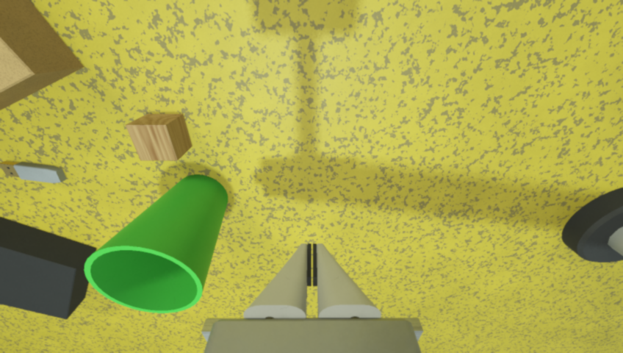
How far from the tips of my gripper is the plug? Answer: 24 centimetres
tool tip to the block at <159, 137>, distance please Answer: 13 centimetres
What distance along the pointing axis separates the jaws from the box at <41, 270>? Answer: 4 centimetres
